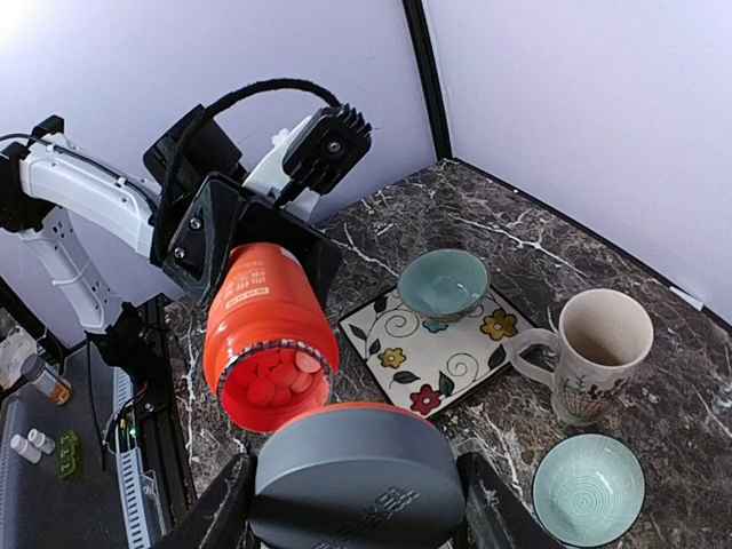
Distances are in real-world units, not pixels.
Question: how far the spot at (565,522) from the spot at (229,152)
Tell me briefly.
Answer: Best guess: 0.449 m.

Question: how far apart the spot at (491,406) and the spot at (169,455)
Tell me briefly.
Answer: Looks like 0.438 m.

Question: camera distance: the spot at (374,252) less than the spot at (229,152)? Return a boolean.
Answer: false

